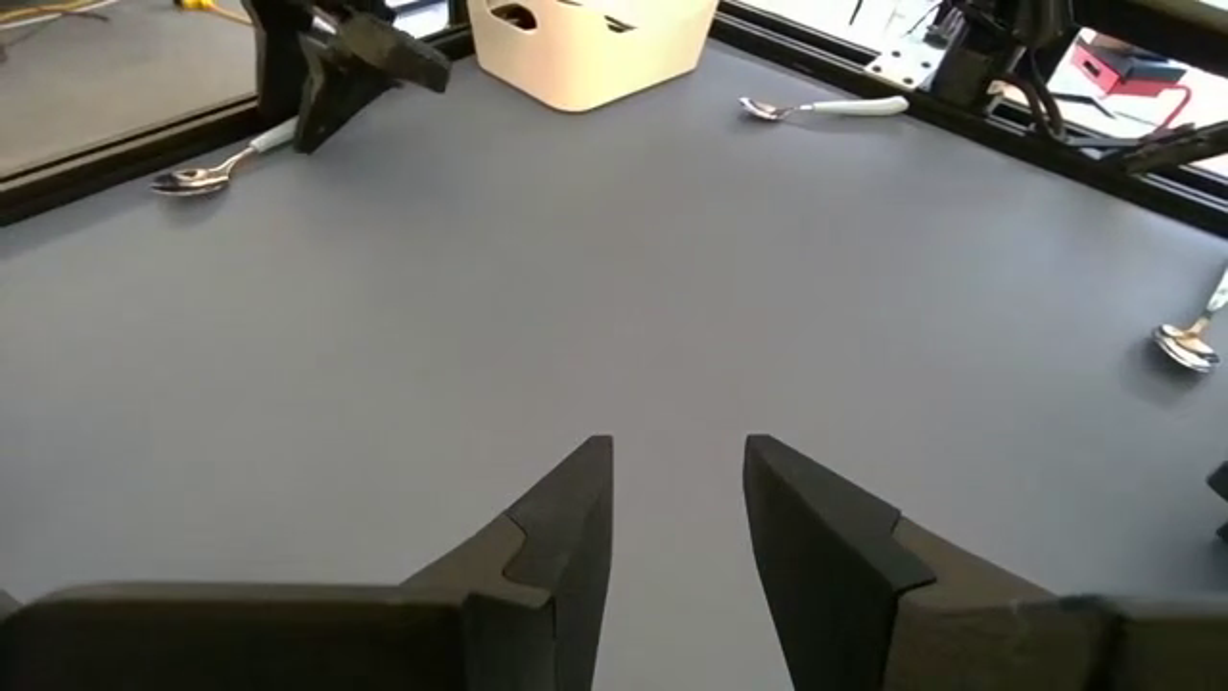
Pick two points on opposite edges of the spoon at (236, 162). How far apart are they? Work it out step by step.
True size ≈ 8.3 cm
Endpoints: (163, 194), (288, 141)
Apparent size = √((288 - 163)² + (194 - 141)²) = 136 px
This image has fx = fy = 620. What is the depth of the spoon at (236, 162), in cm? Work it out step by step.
Distance from the camera = focal length · true size / apparent size = 620 · 8.3 / 136 = 37.8 cm
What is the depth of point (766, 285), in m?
0.369
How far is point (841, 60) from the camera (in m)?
0.582
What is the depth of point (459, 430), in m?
0.275
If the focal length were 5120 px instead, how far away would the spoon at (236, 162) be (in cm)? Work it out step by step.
Distance from the camera = focal length · true size / apparent size = 5120 · 8.3 / 136 = 312.5 cm
